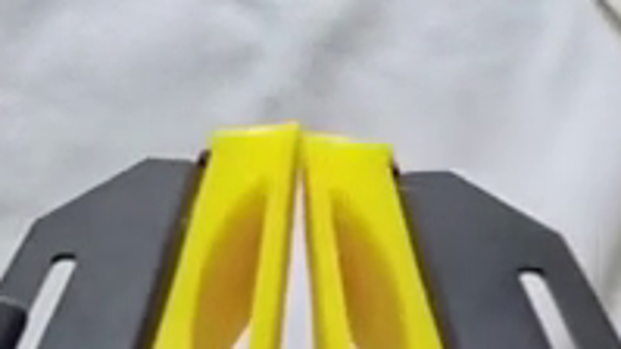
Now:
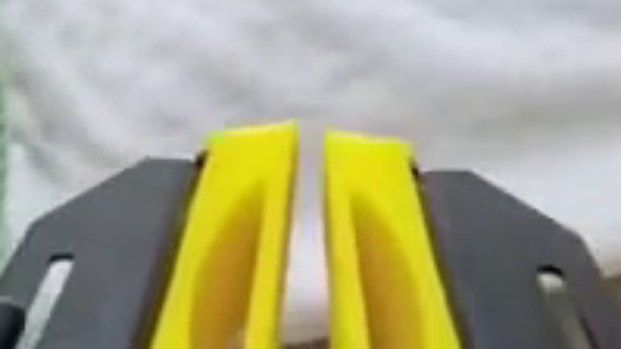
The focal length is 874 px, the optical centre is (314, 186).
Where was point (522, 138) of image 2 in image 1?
out of view
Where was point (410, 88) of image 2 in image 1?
out of view
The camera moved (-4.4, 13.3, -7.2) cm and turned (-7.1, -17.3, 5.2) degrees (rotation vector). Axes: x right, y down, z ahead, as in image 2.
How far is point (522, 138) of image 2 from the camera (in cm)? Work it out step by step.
Same point in image 1: out of view, so can't triangulate
Depth ≈ 30.7 cm
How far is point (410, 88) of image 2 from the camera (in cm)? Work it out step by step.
Same point in image 1: out of view, so can't triangulate
Depth ≈ 31.4 cm
